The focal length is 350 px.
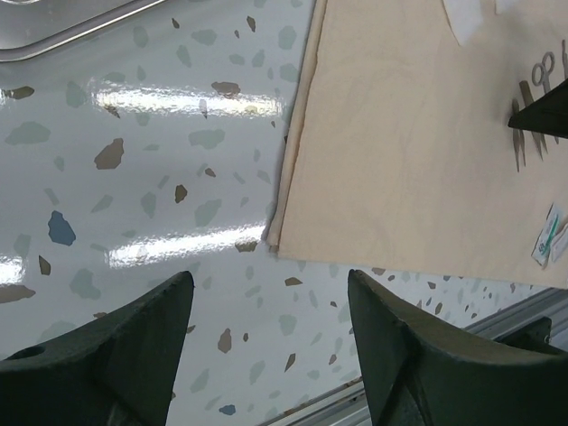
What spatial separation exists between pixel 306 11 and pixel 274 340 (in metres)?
0.27

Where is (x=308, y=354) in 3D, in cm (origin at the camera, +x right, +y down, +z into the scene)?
(2.3, 13.2, 32.7)

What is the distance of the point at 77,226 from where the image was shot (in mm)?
213

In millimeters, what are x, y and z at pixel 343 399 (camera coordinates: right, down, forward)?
(63, 196, 364)

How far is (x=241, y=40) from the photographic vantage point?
247 mm

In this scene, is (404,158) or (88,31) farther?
(404,158)

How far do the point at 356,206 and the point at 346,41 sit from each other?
13.9 cm

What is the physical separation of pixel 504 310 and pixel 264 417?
40.5 centimetres

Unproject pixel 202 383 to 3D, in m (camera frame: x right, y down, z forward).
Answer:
(-0.064, 0.133, 0.274)

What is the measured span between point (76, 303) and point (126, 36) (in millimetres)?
166

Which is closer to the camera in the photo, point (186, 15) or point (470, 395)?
point (470, 395)

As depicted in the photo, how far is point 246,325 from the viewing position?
0.29 metres

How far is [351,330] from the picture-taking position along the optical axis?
0.35 m

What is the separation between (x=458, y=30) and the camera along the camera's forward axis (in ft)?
1.17

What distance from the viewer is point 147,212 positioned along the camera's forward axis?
0.764 feet

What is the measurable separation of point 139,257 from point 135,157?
0.07 metres

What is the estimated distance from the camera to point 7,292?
0.658 feet

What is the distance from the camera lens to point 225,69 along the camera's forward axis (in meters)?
0.24

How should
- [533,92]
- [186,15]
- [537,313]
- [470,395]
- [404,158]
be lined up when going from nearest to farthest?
[470,395] < [186,15] < [404,158] < [533,92] < [537,313]

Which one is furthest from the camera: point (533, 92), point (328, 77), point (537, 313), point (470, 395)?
point (537, 313)

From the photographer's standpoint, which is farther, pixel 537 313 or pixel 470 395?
pixel 537 313

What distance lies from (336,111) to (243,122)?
8.3 cm

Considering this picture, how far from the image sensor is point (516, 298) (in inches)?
20.90
